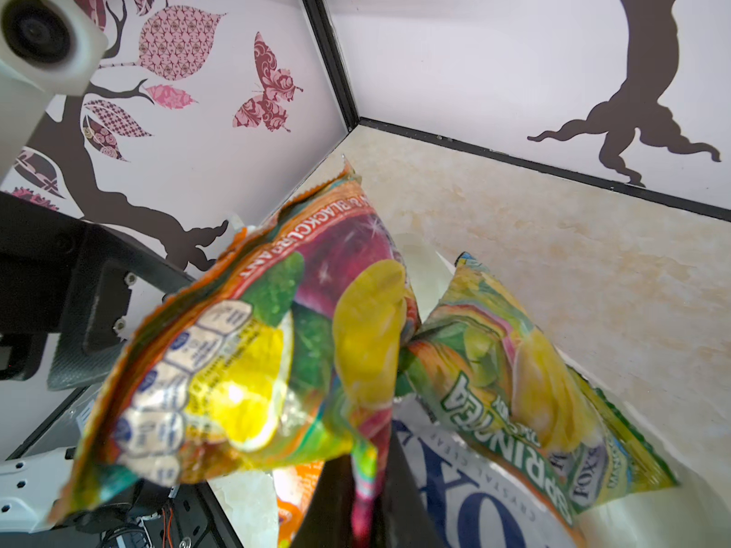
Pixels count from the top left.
(1) how far is the spot at column 569, row 117 from the spot at column 388, row 64 in real life
Tell me briefly.
Solution: About 0.372m.
(2) Is the spot at column 251, row 263 more remote from the camera than the spot at column 572, row 283? Return a boolean.
Solution: False
(3) camera to the spot at column 29, row 438 distance pls
Tell me briefly.
Solution: It's 0.584m away.
(4) Which one is more distant from the lens: the spot at column 719, row 335 or the spot at column 547, row 146? Tell me briefly.
Solution: It would be the spot at column 547, row 146.
(5) Of the spot at column 569, row 117 and the spot at column 388, row 64, which is a longer way from the camera? Tell me briefly.
Solution: The spot at column 388, row 64, I'd say.
(6) For the log: distance between the spot at column 719, row 335 and the spot at column 572, row 283? Tell me briefly.
Solution: Looks like 0.153m.
